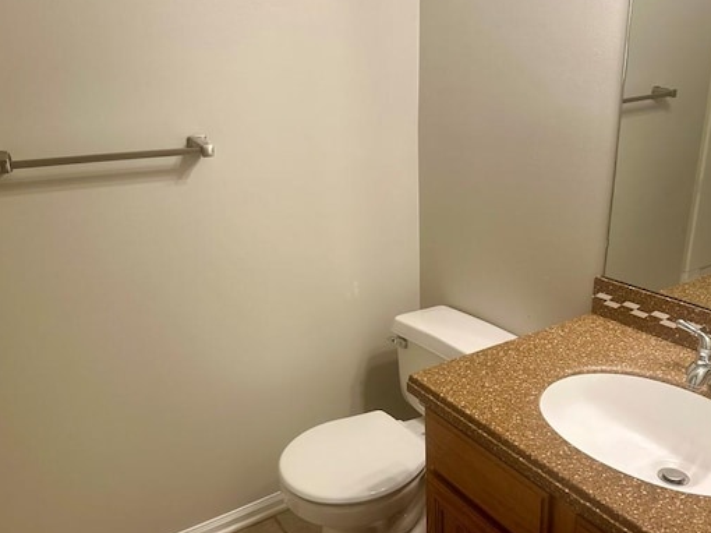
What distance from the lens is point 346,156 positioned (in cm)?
191

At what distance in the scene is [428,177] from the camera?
79.3 inches

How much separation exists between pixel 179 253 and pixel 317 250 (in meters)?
0.43

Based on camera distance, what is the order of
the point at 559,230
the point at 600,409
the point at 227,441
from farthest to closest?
the point at 227,441 > the point at 559,230 > the point at 600,409

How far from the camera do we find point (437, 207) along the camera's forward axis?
6.59 ft

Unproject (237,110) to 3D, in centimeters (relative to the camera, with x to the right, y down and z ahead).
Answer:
(-32, -42, 170)

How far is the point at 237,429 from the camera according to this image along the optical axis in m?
1.96

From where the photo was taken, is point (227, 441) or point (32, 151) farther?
point (227, 441)

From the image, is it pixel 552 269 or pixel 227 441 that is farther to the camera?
pixel 227 441

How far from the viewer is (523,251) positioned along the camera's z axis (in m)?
1.72

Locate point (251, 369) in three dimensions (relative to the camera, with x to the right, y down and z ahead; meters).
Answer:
(-0.33, 0.32, 1.93)

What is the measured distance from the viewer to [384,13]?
1860mm

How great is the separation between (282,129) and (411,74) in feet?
1.55

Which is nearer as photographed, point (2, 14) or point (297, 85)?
point (2, 14)

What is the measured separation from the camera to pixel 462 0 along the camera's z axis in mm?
1754

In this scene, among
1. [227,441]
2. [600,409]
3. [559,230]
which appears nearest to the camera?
[600,409]

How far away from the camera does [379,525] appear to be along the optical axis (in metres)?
1.78

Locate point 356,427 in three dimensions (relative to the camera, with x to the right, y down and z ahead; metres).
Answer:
(0.00, 0.48, 1.82)

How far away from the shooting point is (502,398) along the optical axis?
3.84 feet

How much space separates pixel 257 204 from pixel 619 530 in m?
1.27

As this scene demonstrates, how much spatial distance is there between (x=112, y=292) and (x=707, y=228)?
1.46 meters

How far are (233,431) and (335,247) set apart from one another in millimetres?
675

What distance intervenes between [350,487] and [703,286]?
967 millimetres
